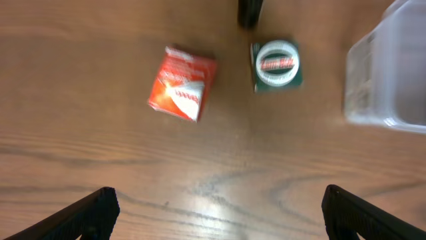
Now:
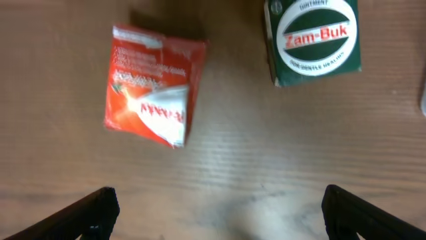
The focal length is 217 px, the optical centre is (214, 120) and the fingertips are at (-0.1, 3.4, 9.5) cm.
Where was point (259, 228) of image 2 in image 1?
[242, 199]
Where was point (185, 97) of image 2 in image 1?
[202, 89]
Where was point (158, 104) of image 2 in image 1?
[185, 91]
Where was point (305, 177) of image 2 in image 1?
[276, 158]
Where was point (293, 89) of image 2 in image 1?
[266, 97]
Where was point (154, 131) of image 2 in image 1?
[180, 108]
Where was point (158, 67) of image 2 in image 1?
[188, 70]
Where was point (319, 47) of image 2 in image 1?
[279, 69]
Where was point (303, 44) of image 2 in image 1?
[270, 67]
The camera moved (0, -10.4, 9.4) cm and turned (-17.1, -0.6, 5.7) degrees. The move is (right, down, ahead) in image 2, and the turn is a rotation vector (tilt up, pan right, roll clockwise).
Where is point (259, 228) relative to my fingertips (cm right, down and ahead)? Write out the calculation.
In image 1: (242, 199)
Lens distortion: small
Corrected for the turn = (242, 199) rotated by (17.1, 0.6, -5.7) degrees = (247, 128)
Disparity in y = 128 - 228 = -100 px
Pixels from centre = 128 - 120 = 8 px
Depth = (focal length · move down - pixels from centre · move ahead) / disparity = (217 · (-10.4) - 8 · 9.4) / (-100) = (-2256.8 - 75.2) / (-100) = -2332 / (-100) = 23.3 cm
Right of the camera = (x - centre x) · depth / focal length = (259 - 214) · 23.3 / 217 = 4.8 cm
Down from the camera = (y - centre y) · depth / focal length = (228 - 120) · 23.3 / 217 = 11.6 cm
From the fingertips = (right, down, depth) - fingertips = (4.8, 11.6, 23.3) - (-0.1, 3.4, 9.5) = (4.9, 8.2, 13.8) cm
Between the fingers? no
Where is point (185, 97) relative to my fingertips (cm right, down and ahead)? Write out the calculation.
In image 1: (202, 89)
Lens distortion: small
Corrected for the turn = (202, 89) rotated by (17.1, 0.6, -5.7) degrees = (197, 19)
Disparity in y = 19 - 97 = -78 px
Pixels from centre = 19 - 120 = -101 px
Depth = (focal length · move down - pixels from centre · move ahead) / disparity = (217 · (-10.4) - (-101) · 9.4) / (-78) = (-2256.8 - (-949.4)) / (-78) = -1307.4 / (-78) = 16.8 cm
Right of the camera = (x - centre x) · depth / focal length = (185 - 214) · 16.8 / 217 = -2.2 cm
Down from the camera = (y - centre y) · depth / focal length = (97 - 120) · 16.8 / 217 = -1.8 cm
From the fingertips = (right, down, depth) - fingertips = (-2.2, -1.8, 16.8) - (-0.1, 3.4, 9.5) = (-2.1, -5.2, 7.3) cm
Between the fingers? no
